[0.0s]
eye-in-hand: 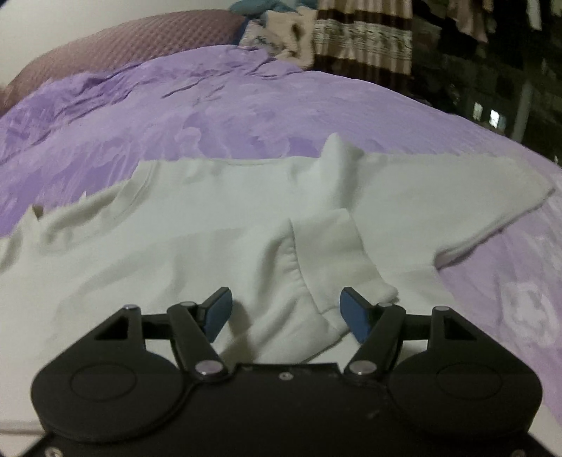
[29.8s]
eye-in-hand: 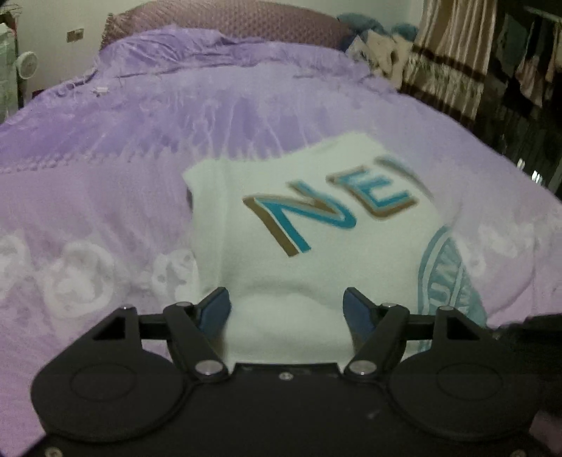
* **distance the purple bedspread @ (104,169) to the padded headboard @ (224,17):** 175.2 cm
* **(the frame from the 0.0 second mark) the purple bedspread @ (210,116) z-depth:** 46.5 cm
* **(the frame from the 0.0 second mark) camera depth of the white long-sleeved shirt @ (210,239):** 19.3 cm
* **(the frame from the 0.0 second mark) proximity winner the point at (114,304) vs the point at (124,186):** the point at (114,304)
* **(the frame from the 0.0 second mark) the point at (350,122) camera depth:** 42.4 cm
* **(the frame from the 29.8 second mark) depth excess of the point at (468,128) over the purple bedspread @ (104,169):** 107.6 cm
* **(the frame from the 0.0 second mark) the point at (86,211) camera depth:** 21.0 cm
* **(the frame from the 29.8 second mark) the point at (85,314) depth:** 12.8 cm
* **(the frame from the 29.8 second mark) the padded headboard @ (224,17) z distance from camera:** 131.9 cm
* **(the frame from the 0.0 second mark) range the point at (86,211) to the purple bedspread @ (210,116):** 33.0 cm
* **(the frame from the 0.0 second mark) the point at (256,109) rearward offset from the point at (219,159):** 18.7 cm
